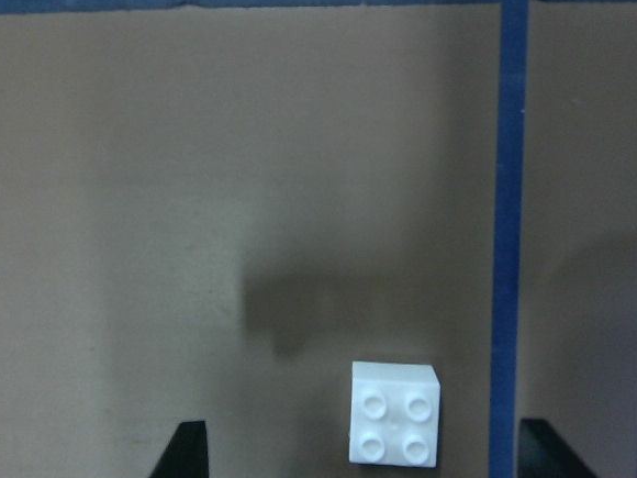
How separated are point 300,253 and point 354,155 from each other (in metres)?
0.043

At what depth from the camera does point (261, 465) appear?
212 mm

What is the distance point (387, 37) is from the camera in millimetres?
187

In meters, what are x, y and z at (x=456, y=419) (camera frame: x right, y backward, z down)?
(0.056, -0.204, 0.073)

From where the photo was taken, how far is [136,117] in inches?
7.75

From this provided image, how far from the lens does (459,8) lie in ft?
0.603

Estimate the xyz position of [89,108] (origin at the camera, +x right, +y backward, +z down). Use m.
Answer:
(-0.088, -0.197, -0.050)

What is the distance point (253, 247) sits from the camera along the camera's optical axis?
20.0cm

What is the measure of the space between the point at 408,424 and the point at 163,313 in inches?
4.12

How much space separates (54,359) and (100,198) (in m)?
0.070

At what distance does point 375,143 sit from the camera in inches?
7.57

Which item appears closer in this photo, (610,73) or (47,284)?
(610,73)

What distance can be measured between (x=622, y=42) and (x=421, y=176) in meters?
0.085

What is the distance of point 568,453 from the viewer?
0.400 feet

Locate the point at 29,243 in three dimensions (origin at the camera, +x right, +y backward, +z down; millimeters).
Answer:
(-116, -205, 2)

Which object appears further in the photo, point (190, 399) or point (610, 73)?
point (190, 399)

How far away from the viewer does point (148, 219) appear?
20.2cm

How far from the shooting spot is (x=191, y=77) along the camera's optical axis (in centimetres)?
19.3

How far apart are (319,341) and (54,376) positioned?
0.111 metres

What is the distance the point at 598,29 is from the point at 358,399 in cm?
16.0
